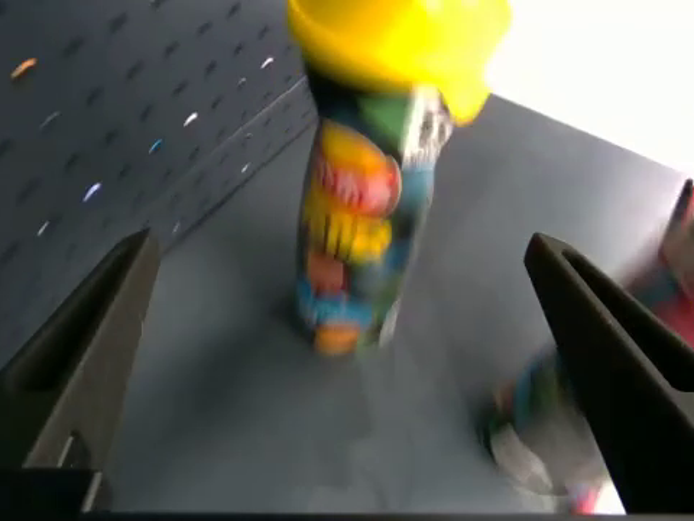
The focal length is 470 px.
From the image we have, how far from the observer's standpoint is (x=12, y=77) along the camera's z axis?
0.659 ft

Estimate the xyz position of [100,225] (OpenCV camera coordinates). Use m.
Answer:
(-0.153, -0.022, 0.283)

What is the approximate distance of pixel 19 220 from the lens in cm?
23.5

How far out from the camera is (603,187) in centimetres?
41.0

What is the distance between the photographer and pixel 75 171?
9.87 inches

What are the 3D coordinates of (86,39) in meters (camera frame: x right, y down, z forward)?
(-0.127, -0.107, 0.222)

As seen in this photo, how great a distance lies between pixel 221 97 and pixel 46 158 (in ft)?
0.424

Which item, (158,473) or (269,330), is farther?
(269,330)

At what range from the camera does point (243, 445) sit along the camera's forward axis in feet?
0.878

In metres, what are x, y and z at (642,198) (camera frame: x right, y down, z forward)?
(0.238, -0.049, 0.404)

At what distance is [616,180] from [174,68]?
359mm

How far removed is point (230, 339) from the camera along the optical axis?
0.306 meters

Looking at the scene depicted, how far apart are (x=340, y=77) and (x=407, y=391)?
0.674 ft

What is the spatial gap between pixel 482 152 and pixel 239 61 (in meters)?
0.224

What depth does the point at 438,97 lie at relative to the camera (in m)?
0.151

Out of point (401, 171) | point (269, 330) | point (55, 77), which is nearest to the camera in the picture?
point (401, 171)

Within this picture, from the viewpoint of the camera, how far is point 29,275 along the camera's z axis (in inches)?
10.07

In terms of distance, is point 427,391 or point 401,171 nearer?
point 401,171

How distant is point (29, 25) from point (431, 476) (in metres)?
0.298

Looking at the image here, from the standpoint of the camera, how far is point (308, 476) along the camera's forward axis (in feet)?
0.853

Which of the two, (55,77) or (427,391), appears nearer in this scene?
(55,77)

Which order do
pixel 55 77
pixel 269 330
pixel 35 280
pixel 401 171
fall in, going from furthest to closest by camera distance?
pixel 269 330
pixel 35 280
pixel 55 77
pixel 401 171

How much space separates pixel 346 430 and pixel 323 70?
0.205 meters
